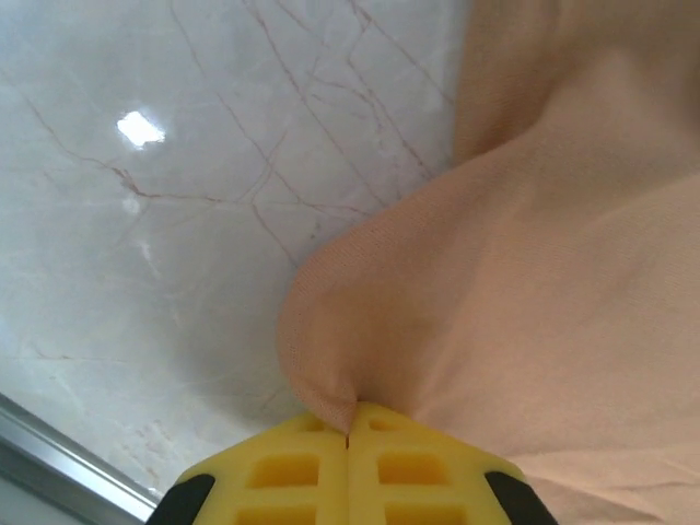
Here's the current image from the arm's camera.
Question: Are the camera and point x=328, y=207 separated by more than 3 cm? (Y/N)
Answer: Y

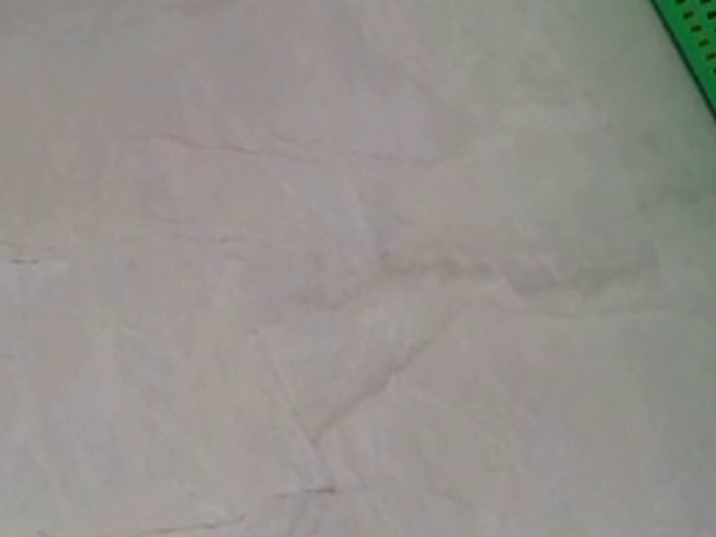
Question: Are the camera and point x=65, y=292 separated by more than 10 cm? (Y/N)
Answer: Y

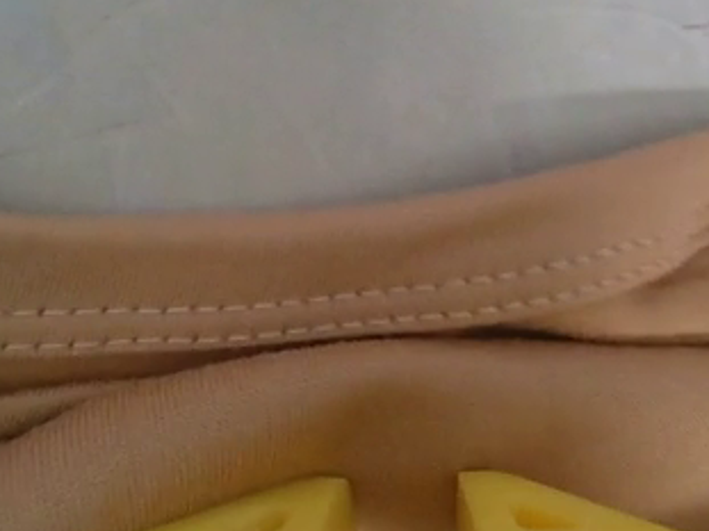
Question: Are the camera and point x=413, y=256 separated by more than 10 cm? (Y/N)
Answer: N

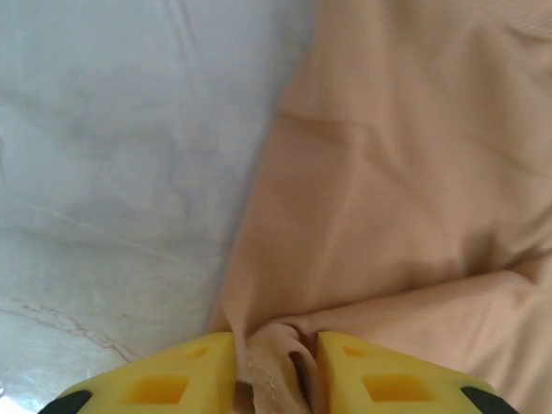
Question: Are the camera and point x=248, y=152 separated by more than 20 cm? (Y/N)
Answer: N

